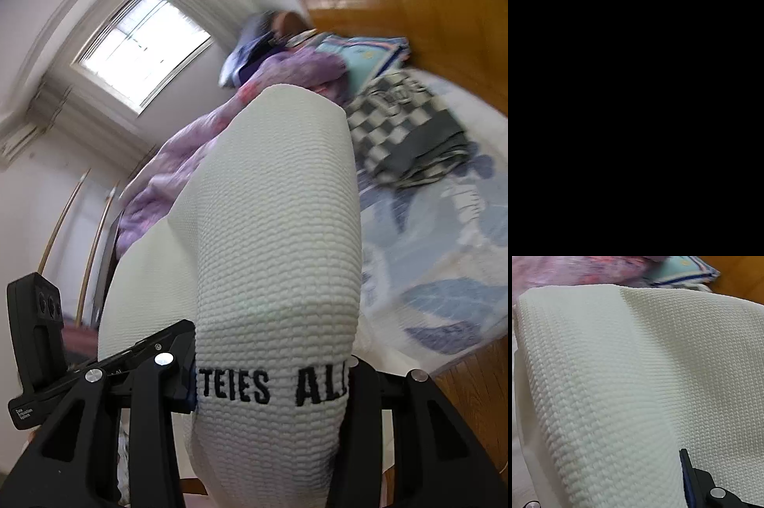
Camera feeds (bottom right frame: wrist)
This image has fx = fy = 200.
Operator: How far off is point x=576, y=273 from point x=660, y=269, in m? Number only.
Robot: 0.463
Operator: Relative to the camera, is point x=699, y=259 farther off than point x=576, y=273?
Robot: yep
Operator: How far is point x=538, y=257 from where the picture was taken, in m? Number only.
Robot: 0.643
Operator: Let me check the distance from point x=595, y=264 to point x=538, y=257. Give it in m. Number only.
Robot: 0.256
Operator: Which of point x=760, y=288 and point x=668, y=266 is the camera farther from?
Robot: point x=668, y=266
